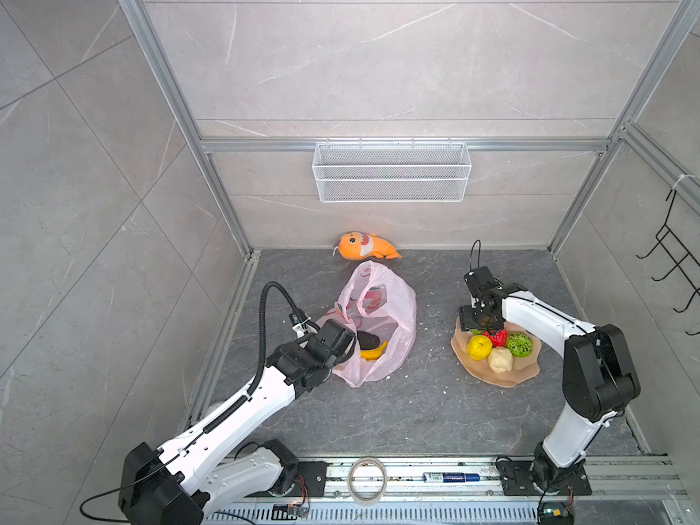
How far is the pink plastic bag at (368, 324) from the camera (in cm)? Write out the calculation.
Real size ≈ 30.6 cm
Edges: (347, 381), (388, 268)
Size in pixels = √((388 - 347)² + (381 - 268)²) = 120 px
Focal length ≈ 320 px
Distance from the camera = focal length · real size / size in pixels = 320 · 30.6 / 120 = 81.6 cm
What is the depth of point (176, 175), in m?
0.866
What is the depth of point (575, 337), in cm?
50.5
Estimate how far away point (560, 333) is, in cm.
53.4
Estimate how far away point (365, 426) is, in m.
0.827
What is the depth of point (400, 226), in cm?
119.1
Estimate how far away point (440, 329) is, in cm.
101.2
